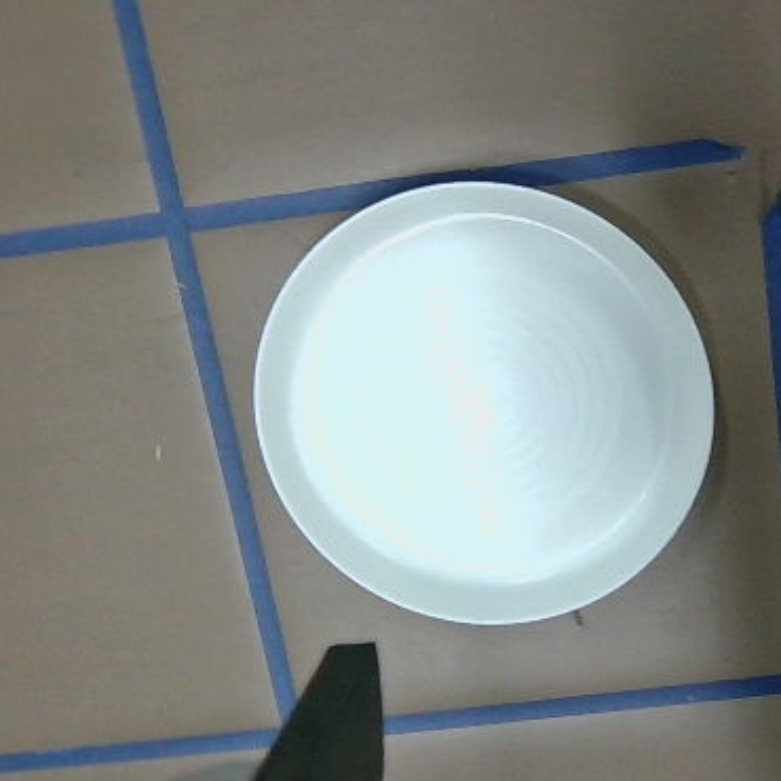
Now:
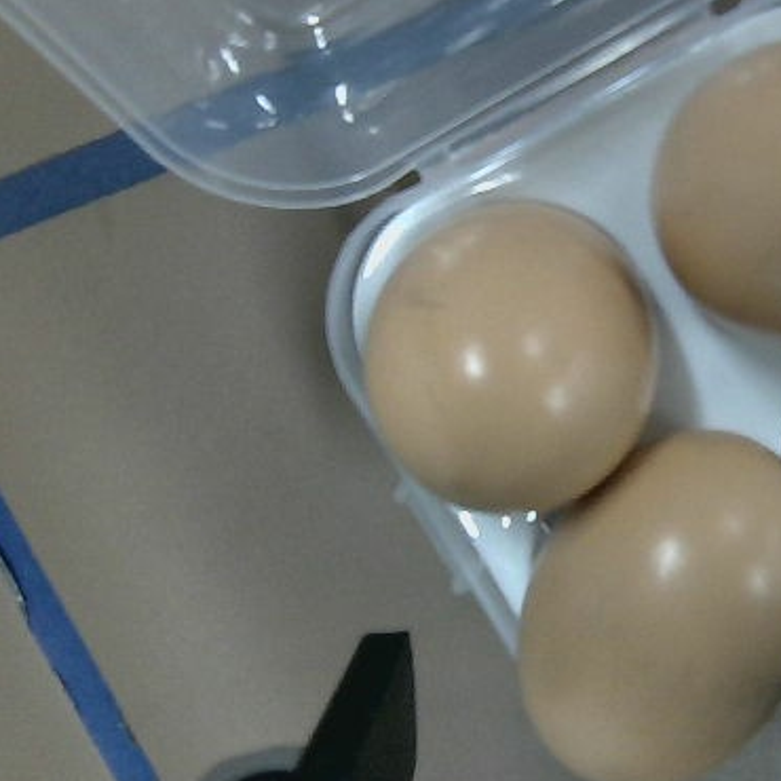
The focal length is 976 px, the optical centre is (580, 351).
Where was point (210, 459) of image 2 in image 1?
out of view
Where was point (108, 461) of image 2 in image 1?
out of view
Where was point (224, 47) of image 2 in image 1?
out of view
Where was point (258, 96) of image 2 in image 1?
out of view
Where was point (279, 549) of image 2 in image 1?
out of view
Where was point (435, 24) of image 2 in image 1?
out of view
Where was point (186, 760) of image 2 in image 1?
out of view
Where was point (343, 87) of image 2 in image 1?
out of view
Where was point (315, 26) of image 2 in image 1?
out of view
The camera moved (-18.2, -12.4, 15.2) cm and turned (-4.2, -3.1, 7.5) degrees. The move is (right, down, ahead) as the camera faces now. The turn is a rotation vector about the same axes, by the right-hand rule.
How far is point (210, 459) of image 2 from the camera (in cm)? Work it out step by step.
In image 1: out of view, so can't triangulate
Estimated depth ≈ 19.2 cm
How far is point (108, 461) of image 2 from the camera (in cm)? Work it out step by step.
In image 1: out of view, so can't triangulate
Estimated depth ≈ 19.4 cm
